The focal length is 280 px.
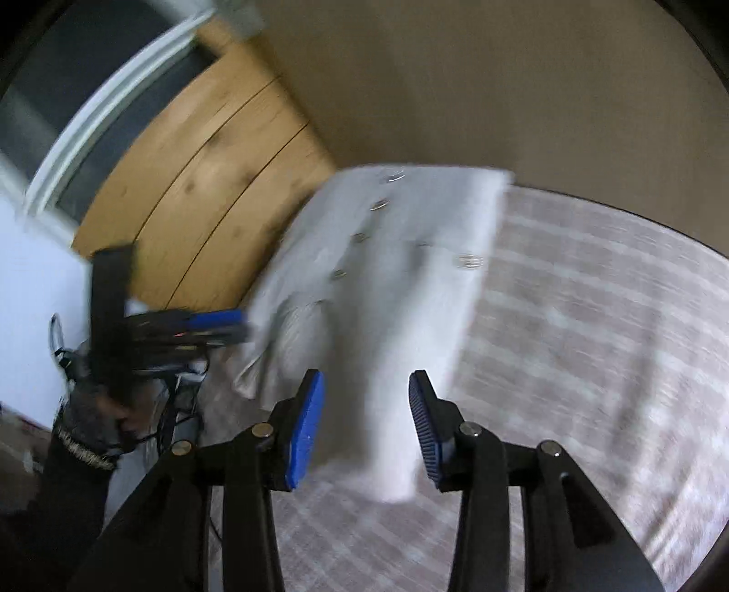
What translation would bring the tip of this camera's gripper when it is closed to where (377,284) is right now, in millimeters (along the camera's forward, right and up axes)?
(64, 7, 50)

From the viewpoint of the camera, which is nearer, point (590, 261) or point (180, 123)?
point (590, 261)

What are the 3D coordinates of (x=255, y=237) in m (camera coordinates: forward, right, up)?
(0.341, -0.144, 0.087)

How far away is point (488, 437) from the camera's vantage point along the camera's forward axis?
0.239 ft

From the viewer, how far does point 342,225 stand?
0.246 m

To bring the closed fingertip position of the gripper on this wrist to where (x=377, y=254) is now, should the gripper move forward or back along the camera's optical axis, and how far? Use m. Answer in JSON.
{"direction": "forward", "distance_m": 0.077}

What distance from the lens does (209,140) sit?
0.846 ft

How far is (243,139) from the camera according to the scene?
0.927 ft

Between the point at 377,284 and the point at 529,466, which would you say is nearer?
the point at 529,466

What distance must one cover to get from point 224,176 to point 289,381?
0.844ft

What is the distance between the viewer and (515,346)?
0.163m

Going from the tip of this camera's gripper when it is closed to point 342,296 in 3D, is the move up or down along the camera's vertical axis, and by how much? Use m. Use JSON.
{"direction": "up", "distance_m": 0.042}

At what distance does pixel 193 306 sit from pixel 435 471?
1.160 feet

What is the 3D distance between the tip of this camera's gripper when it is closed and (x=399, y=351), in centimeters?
4.0

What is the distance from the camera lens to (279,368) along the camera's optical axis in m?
0.219

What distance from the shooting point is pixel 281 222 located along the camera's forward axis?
35.6 cm

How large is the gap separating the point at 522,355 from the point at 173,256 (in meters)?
0.371

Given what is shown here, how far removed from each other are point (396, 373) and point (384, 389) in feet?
0.039

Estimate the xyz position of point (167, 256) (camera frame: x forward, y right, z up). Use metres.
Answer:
(0.278, -0.243, 0.058)

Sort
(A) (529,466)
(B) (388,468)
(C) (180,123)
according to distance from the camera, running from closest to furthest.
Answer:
(A) (529,466), (B) (388,468), (C) (180,123)

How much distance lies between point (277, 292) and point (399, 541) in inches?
9.16

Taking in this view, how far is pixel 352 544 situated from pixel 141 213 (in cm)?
39.3

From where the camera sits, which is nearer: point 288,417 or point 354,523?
point 288,417

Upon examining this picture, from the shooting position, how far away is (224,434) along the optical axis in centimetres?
26.4

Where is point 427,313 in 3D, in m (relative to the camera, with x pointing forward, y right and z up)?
(0.168, 0.038, -0.006)

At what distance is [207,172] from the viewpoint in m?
0.273

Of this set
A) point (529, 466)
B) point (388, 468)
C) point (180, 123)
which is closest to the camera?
point (529, 466)
